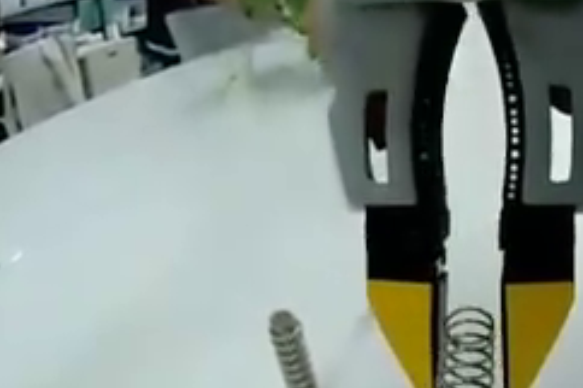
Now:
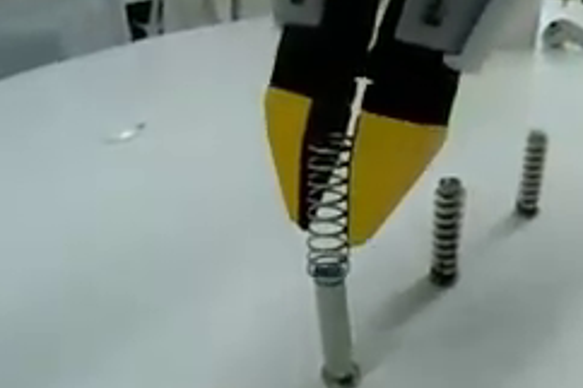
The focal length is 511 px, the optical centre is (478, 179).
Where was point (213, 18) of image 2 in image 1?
[66, 99]
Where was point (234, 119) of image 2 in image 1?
[83, 235]
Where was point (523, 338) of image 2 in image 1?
out of view
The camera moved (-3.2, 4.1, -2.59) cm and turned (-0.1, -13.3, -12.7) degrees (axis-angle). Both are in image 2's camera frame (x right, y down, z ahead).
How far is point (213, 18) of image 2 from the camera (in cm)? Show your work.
Match in image 1: (66, 99)
Lens distortion: too large to triangulate
Depth by eye ≈ 243.4 cm
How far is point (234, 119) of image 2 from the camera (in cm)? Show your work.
Match in image 1: (83, 235)
Lens distortion: too large to triangulate
Depth by eye ≈ 48.3 cm
